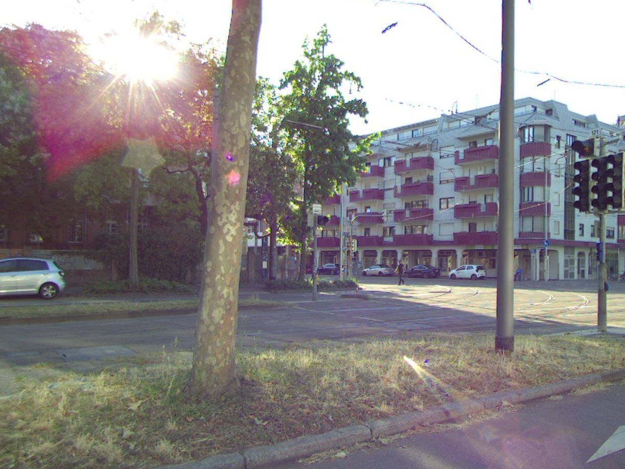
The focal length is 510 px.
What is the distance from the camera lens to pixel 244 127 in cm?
475

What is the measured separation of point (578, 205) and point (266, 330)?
716 cm

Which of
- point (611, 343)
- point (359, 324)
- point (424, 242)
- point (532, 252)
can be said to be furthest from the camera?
point (424, 242)

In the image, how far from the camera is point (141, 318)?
12.5 metres

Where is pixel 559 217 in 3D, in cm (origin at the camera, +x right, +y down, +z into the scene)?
(2528, -163, 5145)

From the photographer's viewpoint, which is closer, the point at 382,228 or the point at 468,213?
the point at 468,213

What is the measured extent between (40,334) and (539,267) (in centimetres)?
5187

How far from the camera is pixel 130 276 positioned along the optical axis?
22.8m

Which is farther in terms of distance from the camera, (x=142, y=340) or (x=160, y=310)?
(x=160, y=310)

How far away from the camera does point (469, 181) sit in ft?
171

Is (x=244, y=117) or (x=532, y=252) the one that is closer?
(x=244, y=117)

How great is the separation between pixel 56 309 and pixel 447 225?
48251 millimetres

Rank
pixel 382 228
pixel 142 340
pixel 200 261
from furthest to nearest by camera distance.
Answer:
pixel 382 228 > pixel 142 340 > pixel 200 261

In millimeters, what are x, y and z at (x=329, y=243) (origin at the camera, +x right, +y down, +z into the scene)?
(2300, 1156, 69625)

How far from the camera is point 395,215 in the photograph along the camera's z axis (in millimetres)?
59126

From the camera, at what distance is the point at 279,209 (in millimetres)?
32787

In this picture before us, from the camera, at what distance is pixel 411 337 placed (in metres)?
8.59

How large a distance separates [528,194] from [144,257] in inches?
1455

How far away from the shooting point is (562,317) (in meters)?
13.8

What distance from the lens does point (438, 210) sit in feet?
186

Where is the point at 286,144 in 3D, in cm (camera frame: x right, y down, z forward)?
(-136, -449, 2673)

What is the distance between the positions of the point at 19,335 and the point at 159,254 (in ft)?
57.4

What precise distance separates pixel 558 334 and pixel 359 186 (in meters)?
55.2
